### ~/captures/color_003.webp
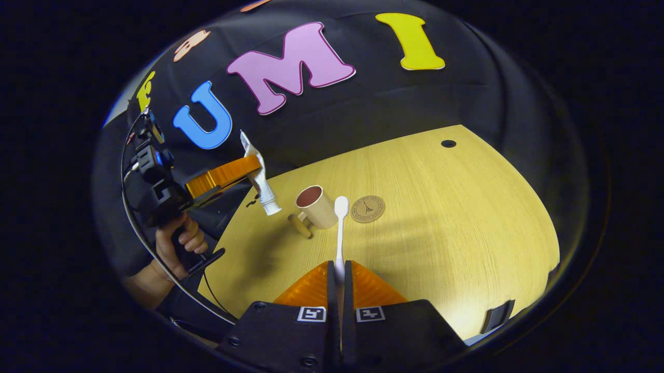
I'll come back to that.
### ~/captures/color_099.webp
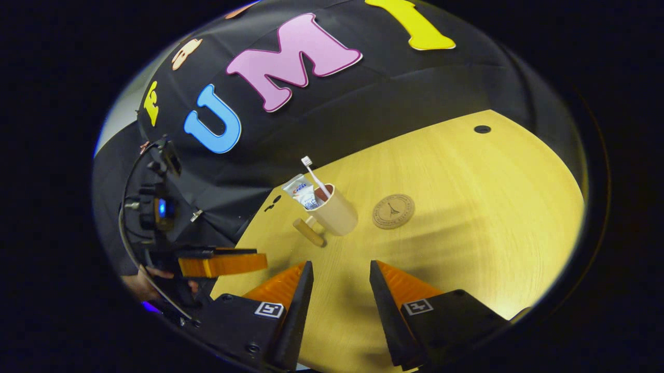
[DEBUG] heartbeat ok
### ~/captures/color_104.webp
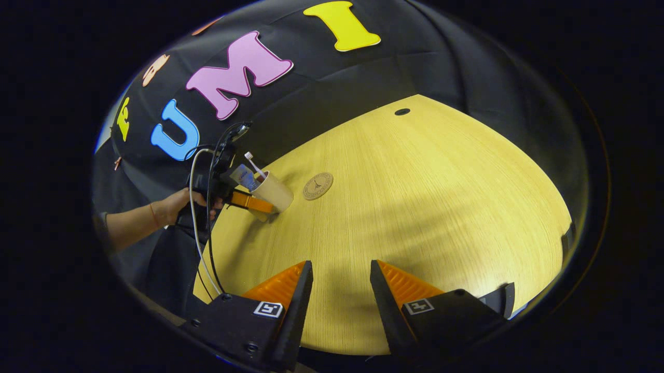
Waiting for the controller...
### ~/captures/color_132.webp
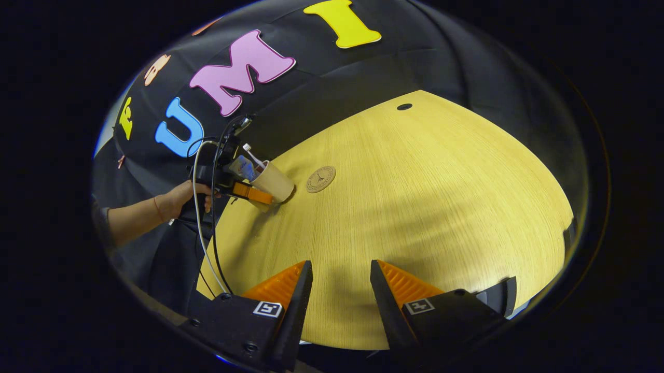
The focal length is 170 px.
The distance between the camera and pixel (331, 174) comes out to 0.388 m.
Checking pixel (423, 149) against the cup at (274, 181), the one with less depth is pixel (423, 149).
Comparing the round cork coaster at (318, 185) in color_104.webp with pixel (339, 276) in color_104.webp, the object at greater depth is the round cork coaster at (318, 185) in color_104.webp.
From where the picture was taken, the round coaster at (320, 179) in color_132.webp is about 0.399 m away.
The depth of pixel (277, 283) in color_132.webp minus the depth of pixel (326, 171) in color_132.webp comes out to -0.307 m.
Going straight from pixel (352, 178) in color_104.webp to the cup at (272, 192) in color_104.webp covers 0.190 m.
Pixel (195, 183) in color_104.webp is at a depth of 0.245 m.
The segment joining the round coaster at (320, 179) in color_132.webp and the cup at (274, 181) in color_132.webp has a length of 0.113 m.
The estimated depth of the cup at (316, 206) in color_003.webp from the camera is 0.358 m.
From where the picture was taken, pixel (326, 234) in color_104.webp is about 0.282 m away.
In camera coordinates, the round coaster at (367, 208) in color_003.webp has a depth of 0.403 m.
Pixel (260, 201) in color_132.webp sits 0.375 m from the camera.
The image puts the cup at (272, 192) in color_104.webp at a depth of 0.376 m.
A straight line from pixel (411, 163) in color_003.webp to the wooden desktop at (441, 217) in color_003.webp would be 0.235 m long.
